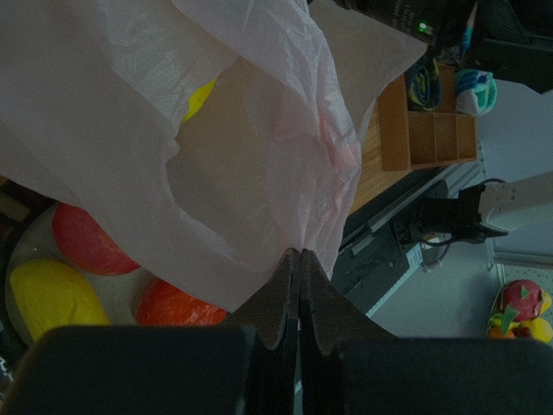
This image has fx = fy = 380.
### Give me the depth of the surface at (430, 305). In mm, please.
701

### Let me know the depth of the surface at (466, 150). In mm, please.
710

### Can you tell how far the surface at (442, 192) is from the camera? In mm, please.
708

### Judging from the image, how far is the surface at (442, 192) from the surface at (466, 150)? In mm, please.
98

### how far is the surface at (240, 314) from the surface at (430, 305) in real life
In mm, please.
708

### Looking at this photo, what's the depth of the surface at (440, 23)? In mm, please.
215

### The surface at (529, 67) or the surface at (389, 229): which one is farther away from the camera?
surface at (389, 229)

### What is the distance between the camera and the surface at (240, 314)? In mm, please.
84

